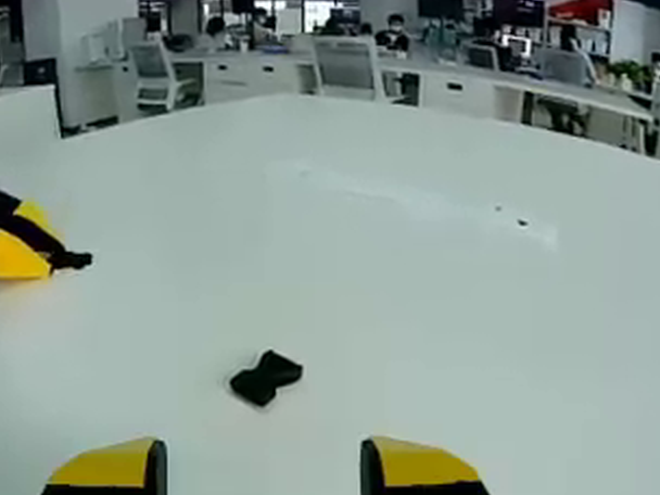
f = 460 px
Query: What is the distance between the camera and point (229, 487)?
Result: about 5.7 in
Query: Could you estimate how much farther point (357, 14) is from the camera than point (133, 207)?
Result: about 175.3 in
Query: How far off is point (174, 344) from whoever took this picture?
Result: about 8.6 in
Query: Need the farther of point (619, 252) and point (535, 311) from the camera.
Result: point (619, 252)
Query: From the camera, how far is point (185, 352)?
Result: about 8.4 in
Query: Measure how far point (185, 352) and point (619, 252) are from each other.
Result: about 13.5 in
Query: Measure the straight-line distance from point (357, 14) to point (133, 207).
Result: about 205.0 in
